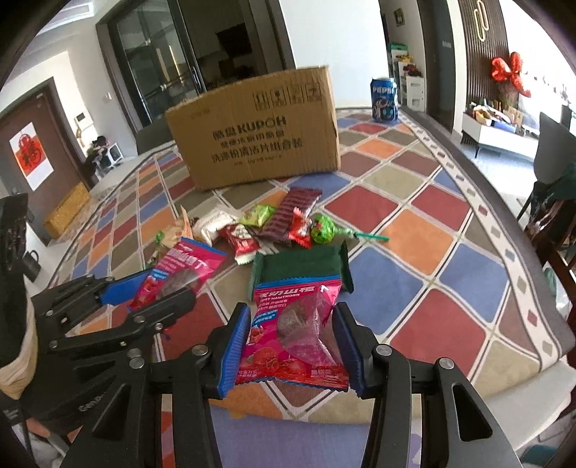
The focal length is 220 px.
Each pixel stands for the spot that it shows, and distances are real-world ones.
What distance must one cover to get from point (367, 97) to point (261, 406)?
1.605 metres

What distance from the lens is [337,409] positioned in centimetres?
11.2

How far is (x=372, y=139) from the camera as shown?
36.4 cm

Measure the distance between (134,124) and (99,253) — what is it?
1909mm

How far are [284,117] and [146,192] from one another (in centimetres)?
39.0

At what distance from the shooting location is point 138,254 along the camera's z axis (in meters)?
0.277

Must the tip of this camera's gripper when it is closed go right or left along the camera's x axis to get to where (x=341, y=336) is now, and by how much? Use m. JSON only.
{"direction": "right", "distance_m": 0.021}

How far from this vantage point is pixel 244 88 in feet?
0.686

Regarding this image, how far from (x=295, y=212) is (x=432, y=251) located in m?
0.144

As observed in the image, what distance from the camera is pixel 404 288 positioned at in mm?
165

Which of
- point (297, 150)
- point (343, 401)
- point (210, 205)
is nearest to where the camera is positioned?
point (343, 401)

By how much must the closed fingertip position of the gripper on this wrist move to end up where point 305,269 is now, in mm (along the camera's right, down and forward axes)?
(11, -18, 60)

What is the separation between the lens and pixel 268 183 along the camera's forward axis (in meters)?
0.316

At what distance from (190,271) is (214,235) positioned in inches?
3.97

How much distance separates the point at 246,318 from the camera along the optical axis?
0.335 ft

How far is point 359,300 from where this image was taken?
0.168 metres

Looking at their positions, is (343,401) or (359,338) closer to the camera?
(359,338)

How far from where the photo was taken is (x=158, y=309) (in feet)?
0.350

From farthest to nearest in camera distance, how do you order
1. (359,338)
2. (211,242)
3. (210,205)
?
(210,205) → (211,242) → (359,338)

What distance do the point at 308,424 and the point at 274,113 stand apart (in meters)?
0.308

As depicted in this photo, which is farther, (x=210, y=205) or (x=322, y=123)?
(x=210, y=205)

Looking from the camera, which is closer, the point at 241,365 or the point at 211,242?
the point at 241,365

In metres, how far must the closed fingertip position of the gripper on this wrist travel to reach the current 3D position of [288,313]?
0.025

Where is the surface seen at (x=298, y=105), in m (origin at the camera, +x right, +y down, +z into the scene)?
(0.008, -0.169, 0.224)

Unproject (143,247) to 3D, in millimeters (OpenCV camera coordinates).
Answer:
(-227, -1, 286)

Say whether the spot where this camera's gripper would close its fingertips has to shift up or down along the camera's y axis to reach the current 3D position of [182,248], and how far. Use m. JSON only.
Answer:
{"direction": "up", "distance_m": 0.036}

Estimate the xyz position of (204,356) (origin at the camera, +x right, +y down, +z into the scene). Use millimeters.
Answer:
(-31, 39, 69)
